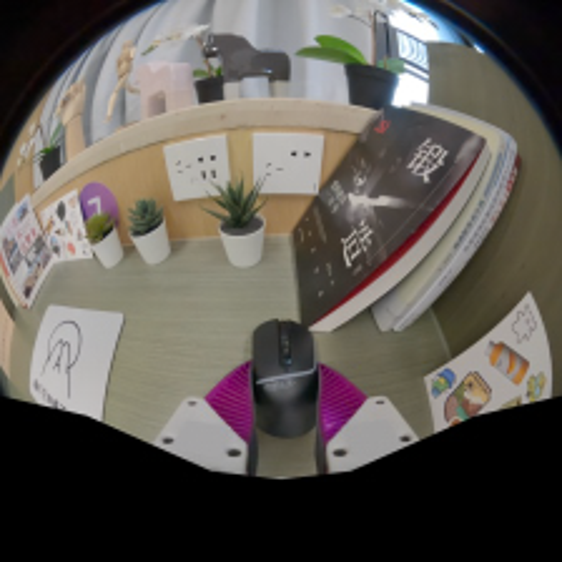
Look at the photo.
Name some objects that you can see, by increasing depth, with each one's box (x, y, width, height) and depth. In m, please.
black book: [291, 108, 198, 223]; 0.133 m
white power socket: [163, 135, 68, 66]; 0.240 m
white power socket: [253, 133, 71, 63]; 0.246 m
small potted succulent: [128, 198, 43, 65]; 0.248 m
small potted succulent: [85, 213, 38, 55]; 0.252 m
small potted succulent: [203, 178, 63, 90]; 0.275 m

